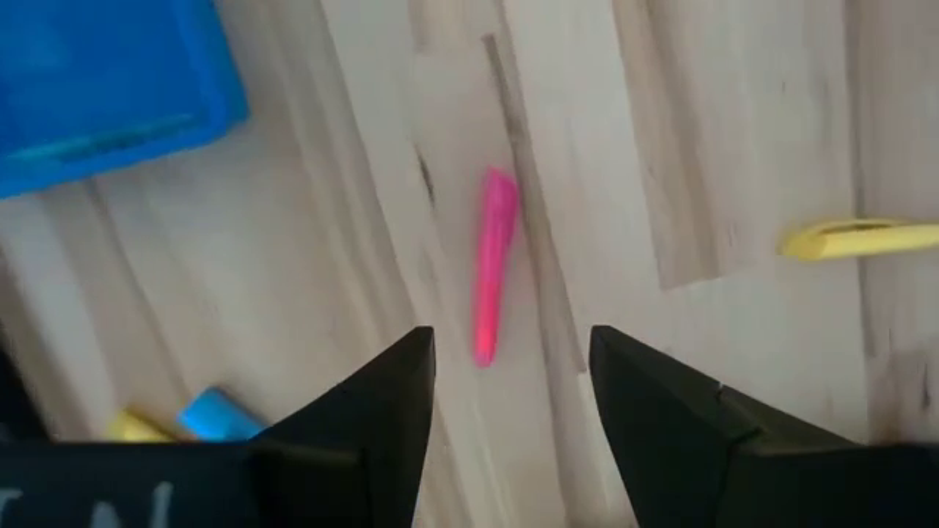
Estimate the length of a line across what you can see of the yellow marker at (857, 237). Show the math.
Real size ≈ 1.7 cm
Opposite edges: (856, 218), (859, 255)
Size in pixels = √((859 - 856)² + (255 - 218)²) = 37 px
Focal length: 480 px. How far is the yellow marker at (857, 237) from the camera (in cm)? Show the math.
Depth = focal length × real size / size in pixels = 480 × 1.7 / 37 = 22.1 cm
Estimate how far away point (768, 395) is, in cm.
23.3
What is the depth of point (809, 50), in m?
0.197
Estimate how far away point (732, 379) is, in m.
0.230
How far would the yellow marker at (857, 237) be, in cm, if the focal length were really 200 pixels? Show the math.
Depth = focal length × real size / size in pixels = 200 × 1.7 / 37 = 9.2 cm
